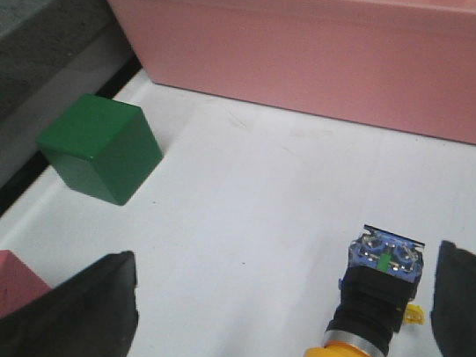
### If the gripper were to line up with the green cube, would it shift left or right?
[A] right
[B] left
B

### Give the along-axis distance from the fingertip plane to the pink box at (460,64).
[A] 0.243 m
[B] 0.150 m
B

### In the image seen by the wrist camera, must the arm shift upward or downward to aim at the pink box at (460,64)?
[A] down
[B] up
B

### Depth of the green cube from the viewer?
[A] 0.974 m
[B] 0.259 m
[C] 0.502 m
B

